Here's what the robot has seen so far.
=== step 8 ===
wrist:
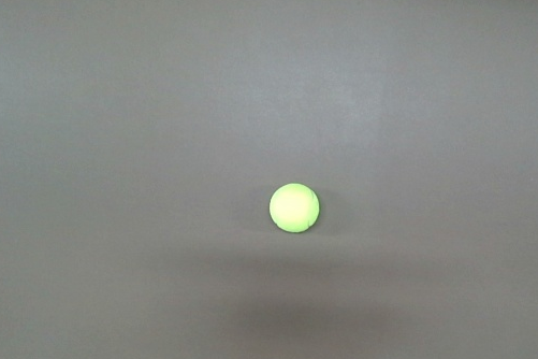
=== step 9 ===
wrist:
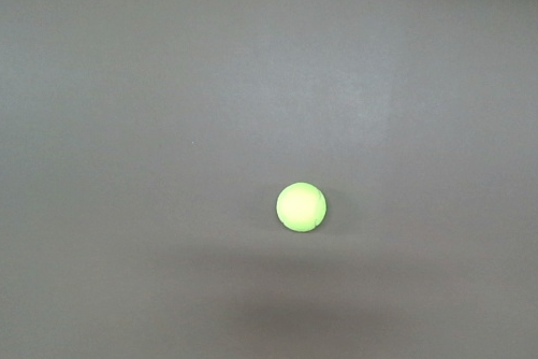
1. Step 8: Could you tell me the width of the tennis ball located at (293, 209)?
roughly 7 cm
